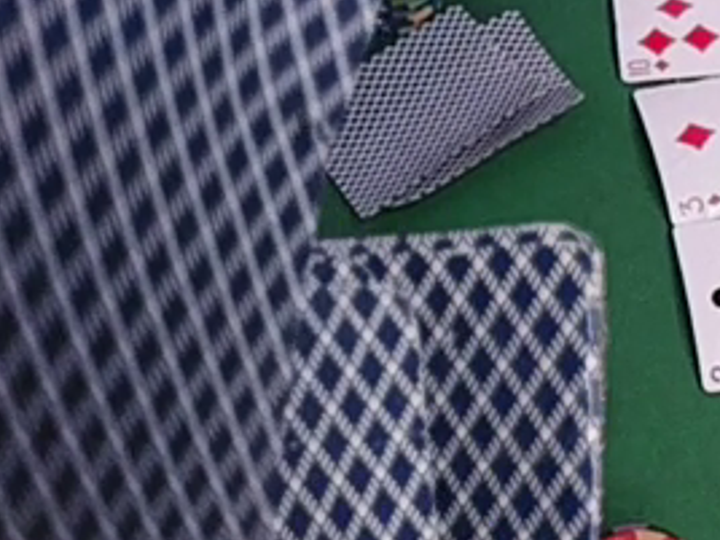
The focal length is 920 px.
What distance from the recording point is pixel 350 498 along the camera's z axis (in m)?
0.07

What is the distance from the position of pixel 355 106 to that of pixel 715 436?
186 millimetres

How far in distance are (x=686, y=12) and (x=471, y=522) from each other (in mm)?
307

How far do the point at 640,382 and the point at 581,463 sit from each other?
22.6 cm

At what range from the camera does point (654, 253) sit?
1.006 ft

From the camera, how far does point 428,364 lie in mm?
82

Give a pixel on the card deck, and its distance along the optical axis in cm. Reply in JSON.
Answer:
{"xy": [417, 495], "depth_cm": 7.8}

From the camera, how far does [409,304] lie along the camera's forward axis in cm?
7.9

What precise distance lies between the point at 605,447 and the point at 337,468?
0.754ft

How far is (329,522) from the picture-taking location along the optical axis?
0.241ft

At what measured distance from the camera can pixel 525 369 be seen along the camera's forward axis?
79 mm

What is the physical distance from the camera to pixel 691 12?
1.098ft

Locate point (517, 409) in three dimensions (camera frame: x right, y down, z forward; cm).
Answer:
(1.4, 1.2, 7.9)

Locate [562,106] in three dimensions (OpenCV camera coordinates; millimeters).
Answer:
(76, -61, 333)

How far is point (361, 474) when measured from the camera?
76mm
